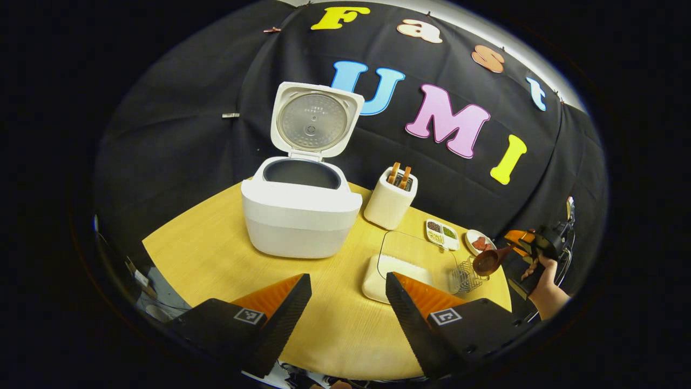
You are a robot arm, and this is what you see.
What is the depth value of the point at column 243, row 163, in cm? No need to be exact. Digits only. 86
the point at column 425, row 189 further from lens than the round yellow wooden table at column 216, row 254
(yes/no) Yes
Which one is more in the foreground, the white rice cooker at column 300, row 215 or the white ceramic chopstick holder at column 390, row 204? white rice cooker
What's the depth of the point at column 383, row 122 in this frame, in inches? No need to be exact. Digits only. 26
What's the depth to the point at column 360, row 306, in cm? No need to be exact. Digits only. 30
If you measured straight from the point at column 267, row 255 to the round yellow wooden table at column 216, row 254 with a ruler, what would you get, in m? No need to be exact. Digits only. 0.13
